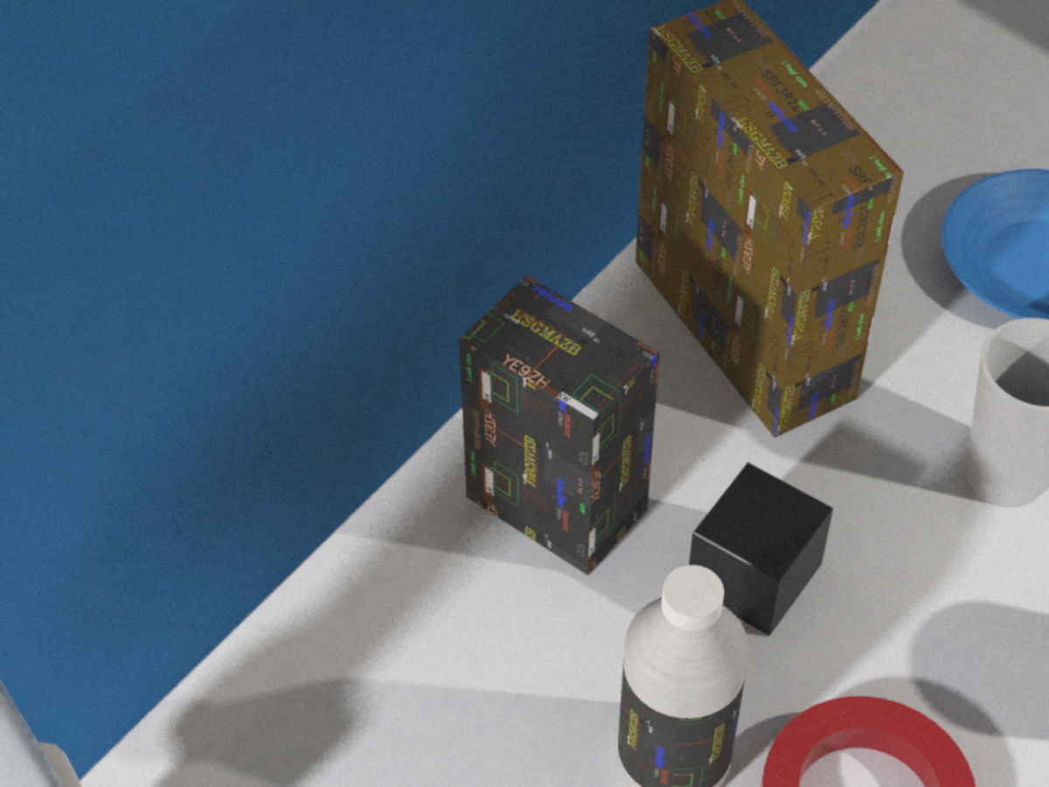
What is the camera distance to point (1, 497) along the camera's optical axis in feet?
6.712

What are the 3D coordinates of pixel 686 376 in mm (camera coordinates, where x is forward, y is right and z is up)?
(1283, 105, 11)

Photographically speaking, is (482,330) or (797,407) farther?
(797,407)

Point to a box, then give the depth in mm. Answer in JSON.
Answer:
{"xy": [761, 545], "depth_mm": 1130}

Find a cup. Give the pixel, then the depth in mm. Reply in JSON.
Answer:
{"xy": [1009, 421], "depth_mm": 1146}

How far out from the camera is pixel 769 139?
3.678 feet

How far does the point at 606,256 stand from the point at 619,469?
112.6 cm

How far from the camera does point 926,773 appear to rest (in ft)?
3.593

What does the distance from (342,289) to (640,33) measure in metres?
0.544

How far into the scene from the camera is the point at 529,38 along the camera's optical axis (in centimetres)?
247.1

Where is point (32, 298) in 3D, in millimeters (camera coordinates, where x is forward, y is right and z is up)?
(2212, -547, 105)

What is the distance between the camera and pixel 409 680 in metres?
1.146

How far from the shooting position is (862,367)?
4.079 ft

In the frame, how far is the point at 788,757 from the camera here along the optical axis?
108.8 cm

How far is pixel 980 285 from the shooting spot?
1.311 meters

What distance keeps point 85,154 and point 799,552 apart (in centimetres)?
144.6

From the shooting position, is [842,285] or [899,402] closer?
[842,285]

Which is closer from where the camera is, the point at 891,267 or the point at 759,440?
the point at 759,440

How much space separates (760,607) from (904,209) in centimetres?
36.0
